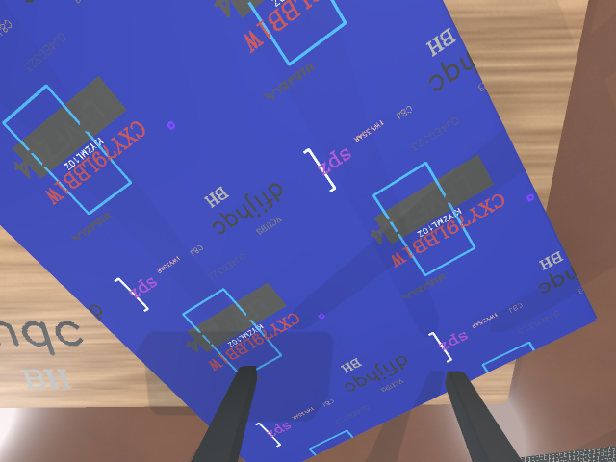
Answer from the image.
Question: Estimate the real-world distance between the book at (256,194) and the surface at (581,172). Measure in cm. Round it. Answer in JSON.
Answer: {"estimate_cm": 12}

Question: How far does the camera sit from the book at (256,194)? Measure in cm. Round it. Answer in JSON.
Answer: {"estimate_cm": 13}

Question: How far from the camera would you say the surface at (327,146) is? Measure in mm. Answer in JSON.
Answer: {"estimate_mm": 123}

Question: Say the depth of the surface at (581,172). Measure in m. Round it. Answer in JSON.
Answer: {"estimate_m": 0.14}

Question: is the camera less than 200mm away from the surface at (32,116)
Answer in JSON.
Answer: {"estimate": true}

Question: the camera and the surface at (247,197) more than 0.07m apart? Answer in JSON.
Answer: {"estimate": true}

